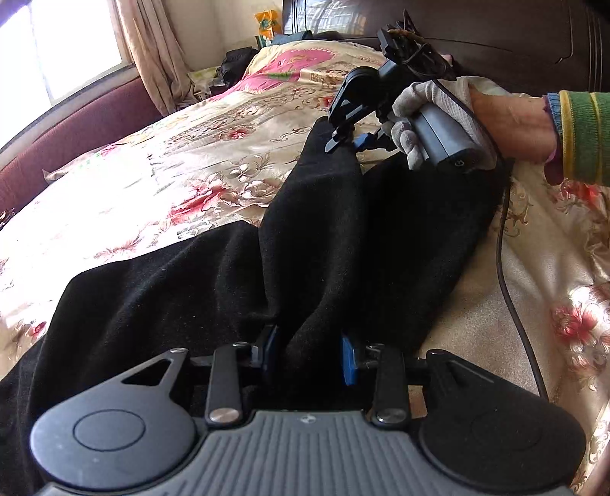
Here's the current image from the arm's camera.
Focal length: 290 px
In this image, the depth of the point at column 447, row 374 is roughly 7.6 centimetres.
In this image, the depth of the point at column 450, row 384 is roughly 7.0 centimetres.
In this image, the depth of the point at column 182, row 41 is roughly 147.8 centimetres.
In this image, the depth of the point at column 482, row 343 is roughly 15.3 centimetres.
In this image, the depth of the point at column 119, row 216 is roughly 37.6 centimetres.
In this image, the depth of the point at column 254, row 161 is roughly 41.8 centimetres.
